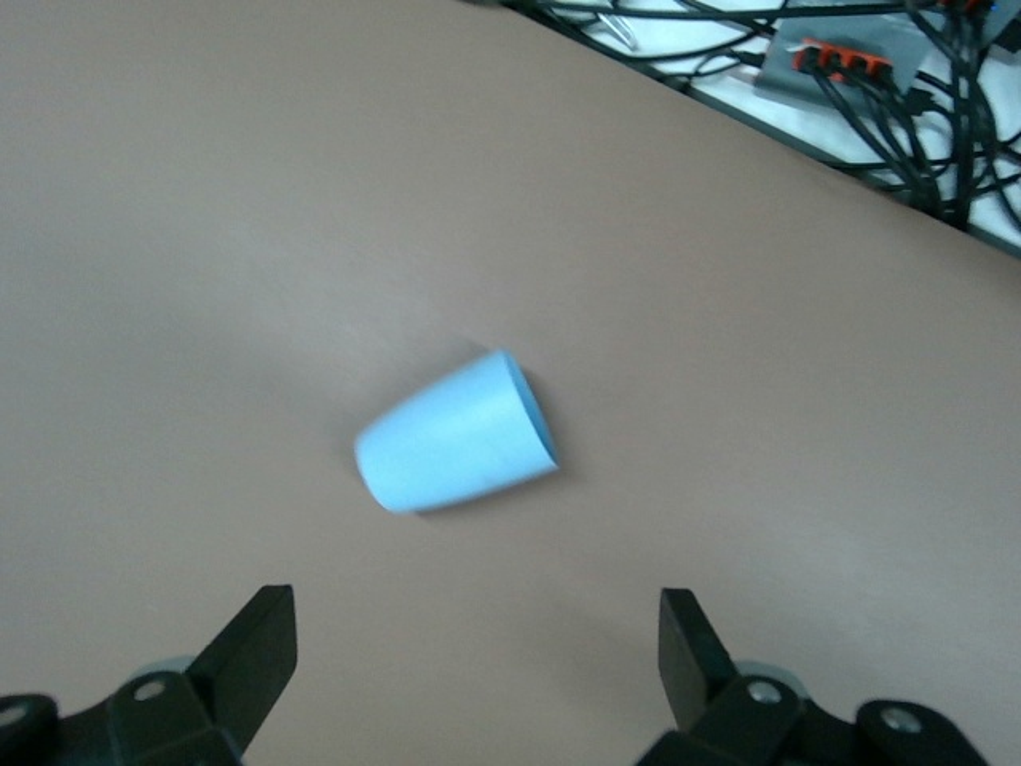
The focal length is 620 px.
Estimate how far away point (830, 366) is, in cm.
41.3
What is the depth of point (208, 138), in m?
0.450
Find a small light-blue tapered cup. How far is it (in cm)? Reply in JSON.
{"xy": [469, 438], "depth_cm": 36.8}
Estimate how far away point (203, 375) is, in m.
0.430
